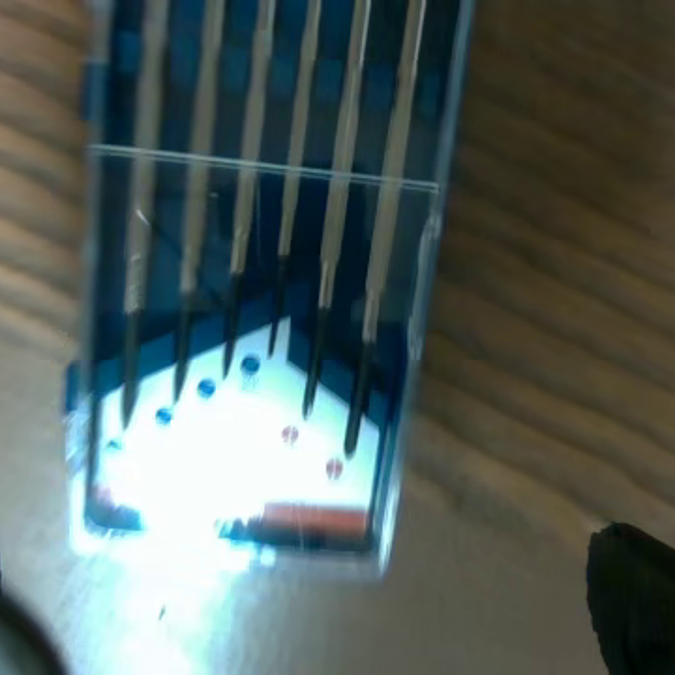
Pointing the fingers straight at the drill-bit case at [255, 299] calls for a shift of 1 centimetre left and 2 centimetres up.
The axial distance from the jaws to the drill-bit case is 5 centimetres.
